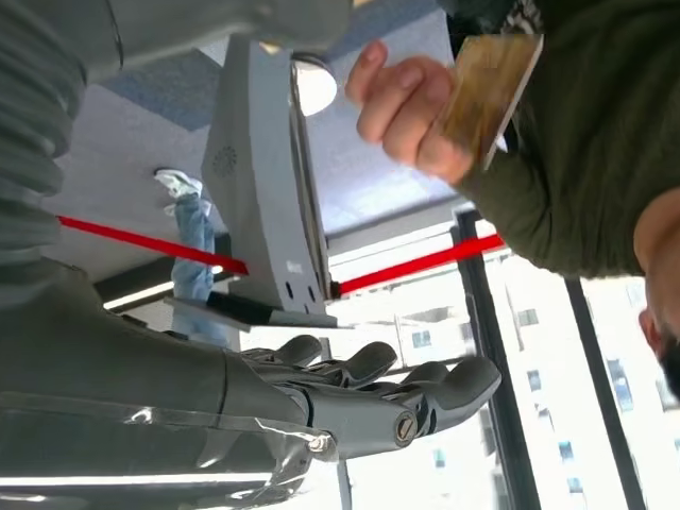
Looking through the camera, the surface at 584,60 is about 57.4 centimetres away.
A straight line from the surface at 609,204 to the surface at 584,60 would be 19.1 centimetres long.
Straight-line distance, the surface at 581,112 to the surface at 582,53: 7.6 centimetres.
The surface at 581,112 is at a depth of 57.9 centimetres.
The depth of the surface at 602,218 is 57.9 centimetres.
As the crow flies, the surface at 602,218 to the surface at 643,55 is 20.6 centimetres.
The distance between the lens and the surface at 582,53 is 57.8 centimetres.
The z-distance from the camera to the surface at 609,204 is 56.9 centimetres.
